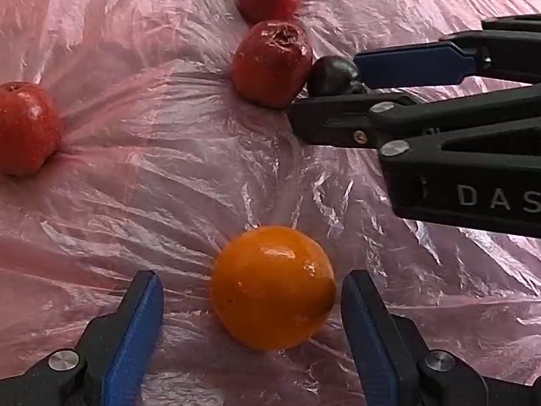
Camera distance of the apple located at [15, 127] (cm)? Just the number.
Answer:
11.8
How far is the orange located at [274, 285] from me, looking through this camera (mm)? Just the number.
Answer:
108
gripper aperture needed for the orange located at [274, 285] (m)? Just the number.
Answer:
0.035
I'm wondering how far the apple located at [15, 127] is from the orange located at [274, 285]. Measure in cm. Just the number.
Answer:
9.4
